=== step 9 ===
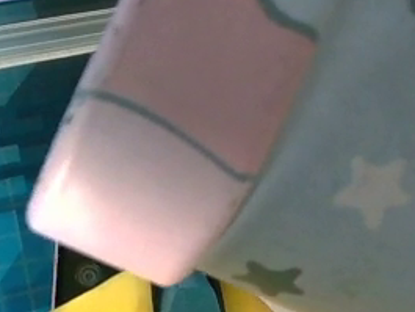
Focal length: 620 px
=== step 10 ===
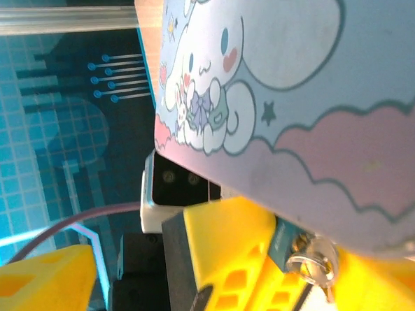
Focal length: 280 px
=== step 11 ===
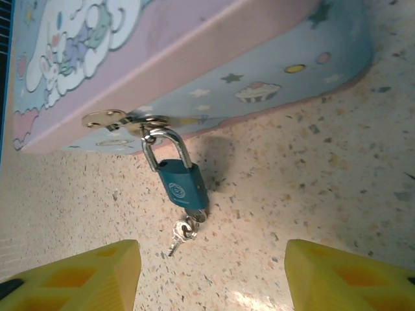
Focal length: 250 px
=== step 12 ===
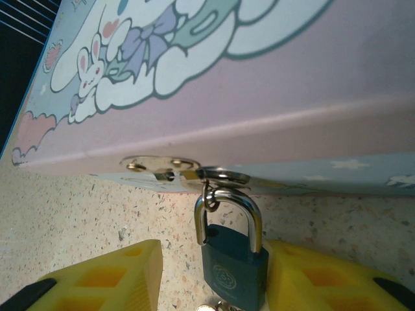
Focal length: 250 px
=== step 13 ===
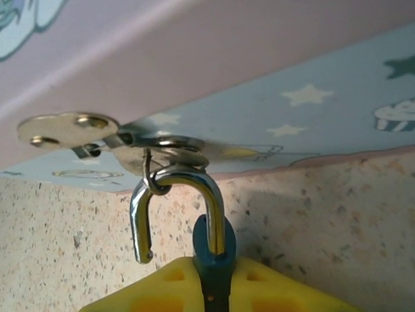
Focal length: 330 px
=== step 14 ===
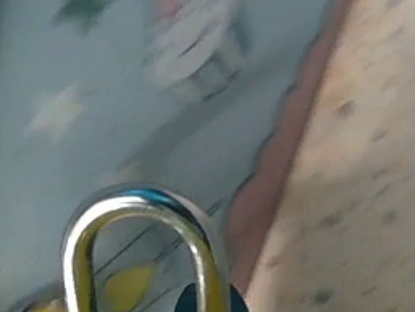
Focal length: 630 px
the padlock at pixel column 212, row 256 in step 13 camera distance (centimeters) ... 8.2
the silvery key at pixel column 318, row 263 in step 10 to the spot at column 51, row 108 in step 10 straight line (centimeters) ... 72.8
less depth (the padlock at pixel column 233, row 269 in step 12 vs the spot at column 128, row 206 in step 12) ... padlock at pixel column 233, row 269 in step 12
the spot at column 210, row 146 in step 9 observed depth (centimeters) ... 5.9
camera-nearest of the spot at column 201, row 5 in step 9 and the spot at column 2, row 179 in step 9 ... spot at column 201, row 5 in step 9
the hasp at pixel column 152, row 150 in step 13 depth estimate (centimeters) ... 7.4
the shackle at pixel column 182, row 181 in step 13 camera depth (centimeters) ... 7.8
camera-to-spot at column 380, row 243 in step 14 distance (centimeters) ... 9.6
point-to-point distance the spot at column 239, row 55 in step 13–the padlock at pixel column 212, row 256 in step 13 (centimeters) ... 5.5
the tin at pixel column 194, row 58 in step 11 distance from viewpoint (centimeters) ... 6.5
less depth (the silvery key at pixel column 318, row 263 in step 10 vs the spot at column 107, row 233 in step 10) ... silvery key at pixel column 318, row 263 in step 10
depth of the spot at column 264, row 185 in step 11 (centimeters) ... 12.3
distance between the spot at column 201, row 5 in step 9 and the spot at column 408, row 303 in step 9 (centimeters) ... 3.9
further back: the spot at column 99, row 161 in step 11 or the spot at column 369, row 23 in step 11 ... spot at column 99, row 161 in step 11
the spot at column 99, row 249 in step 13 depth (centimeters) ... 15.5
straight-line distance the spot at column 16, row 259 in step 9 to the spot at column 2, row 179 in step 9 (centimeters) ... 10.5
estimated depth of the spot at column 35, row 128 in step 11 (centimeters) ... 11.9
